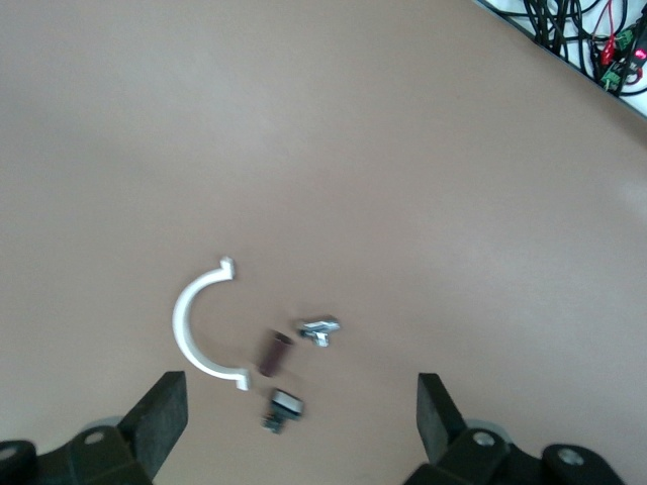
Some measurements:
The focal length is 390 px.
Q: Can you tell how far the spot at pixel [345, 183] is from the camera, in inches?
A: 22.4in
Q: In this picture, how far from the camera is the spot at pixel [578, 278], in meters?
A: 0.588m
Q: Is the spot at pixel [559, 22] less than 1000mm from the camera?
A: Yes
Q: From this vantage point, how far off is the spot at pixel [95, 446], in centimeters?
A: 10.0cm
